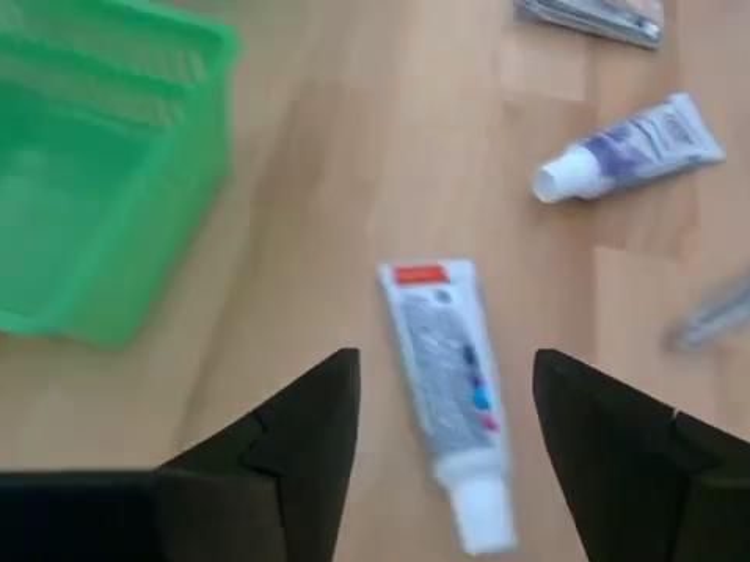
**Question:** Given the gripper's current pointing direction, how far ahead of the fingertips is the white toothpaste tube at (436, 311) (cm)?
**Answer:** about 7.6 cm

